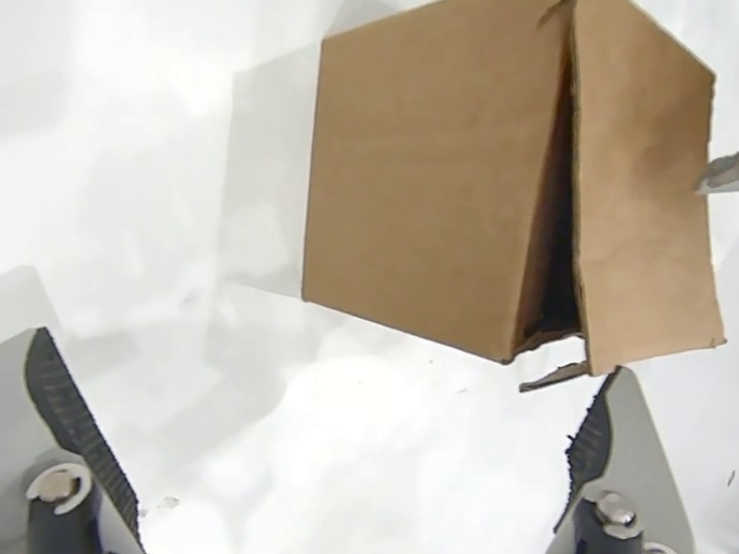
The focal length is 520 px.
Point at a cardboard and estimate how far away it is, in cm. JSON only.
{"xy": [511, 144], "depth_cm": 10.9}
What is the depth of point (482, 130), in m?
0.113
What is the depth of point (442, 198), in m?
0.121
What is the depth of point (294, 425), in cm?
18.5
